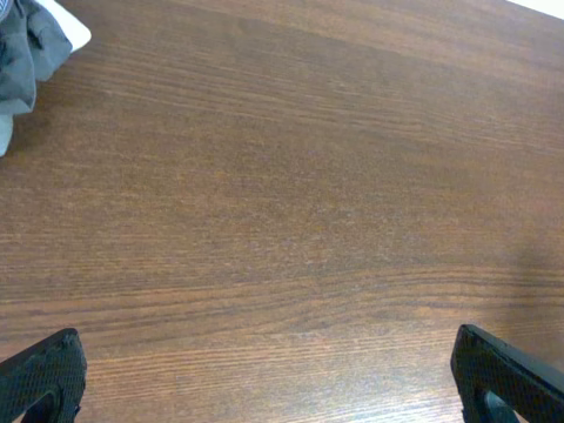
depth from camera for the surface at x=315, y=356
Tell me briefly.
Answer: 27.3 cm or so.
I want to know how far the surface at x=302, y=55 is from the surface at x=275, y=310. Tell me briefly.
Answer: Estimated: 24.2 cm.
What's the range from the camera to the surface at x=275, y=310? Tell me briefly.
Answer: 27.3 cm, roughly.
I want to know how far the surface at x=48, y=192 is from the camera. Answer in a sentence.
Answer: Its depth is about 24.1 cm.
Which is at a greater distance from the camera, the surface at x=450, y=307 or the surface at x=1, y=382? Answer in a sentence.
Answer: The surface at x=450, y=307 is further away.
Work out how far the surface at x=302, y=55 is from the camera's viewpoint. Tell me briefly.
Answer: Around 36.7 cm.
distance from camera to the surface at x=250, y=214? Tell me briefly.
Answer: About 29.1 cm from the camera.
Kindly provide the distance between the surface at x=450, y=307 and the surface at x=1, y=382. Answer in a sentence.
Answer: The distance is about 33.6 cm.
